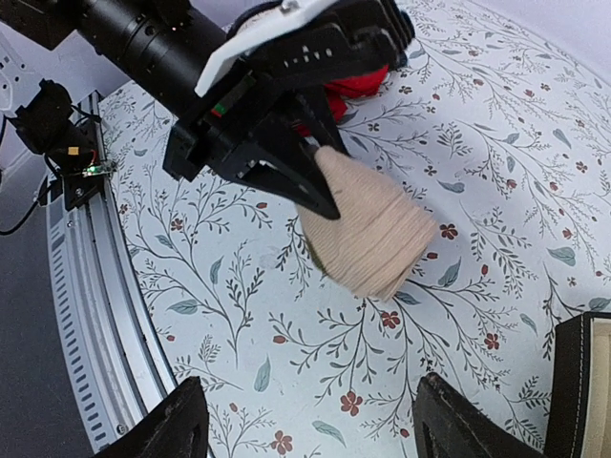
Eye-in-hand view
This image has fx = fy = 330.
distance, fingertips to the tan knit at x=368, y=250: 97 millimetres.
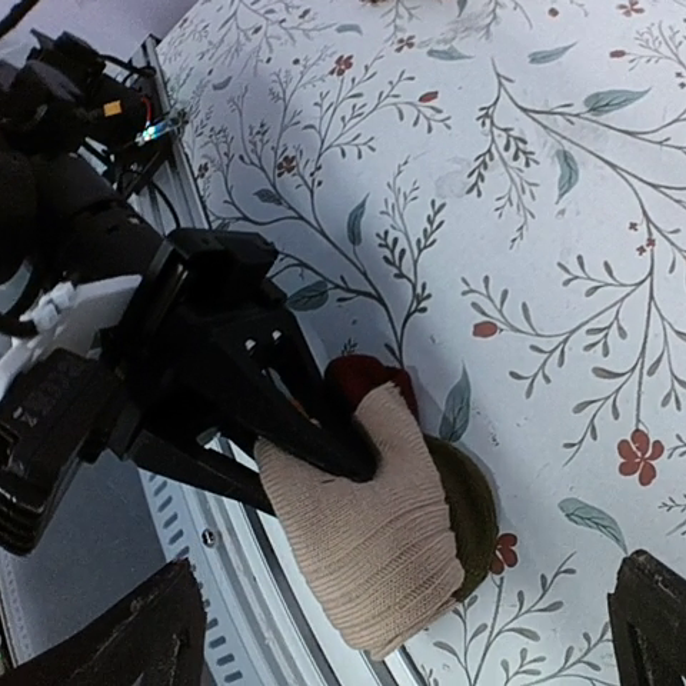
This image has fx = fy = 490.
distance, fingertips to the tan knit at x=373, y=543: 53 millimetres.
